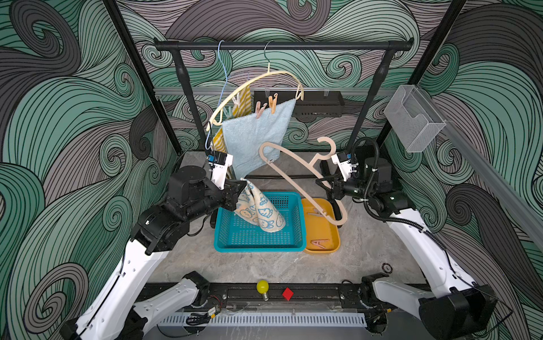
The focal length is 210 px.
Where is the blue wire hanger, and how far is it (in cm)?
(207, 139), 56.1 cm
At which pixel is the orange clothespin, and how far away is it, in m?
(272, 103), 0.670 m
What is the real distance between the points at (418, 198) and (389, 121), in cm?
37.2
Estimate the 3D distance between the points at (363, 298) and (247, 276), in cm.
41.4
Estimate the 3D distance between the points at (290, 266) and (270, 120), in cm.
57.6
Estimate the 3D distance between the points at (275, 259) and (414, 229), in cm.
53.2
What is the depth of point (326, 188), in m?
0.691
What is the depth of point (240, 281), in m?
0.788
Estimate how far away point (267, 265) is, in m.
0.826
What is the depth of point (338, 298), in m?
0.748
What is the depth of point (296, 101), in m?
0.750
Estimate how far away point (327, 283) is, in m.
0.787
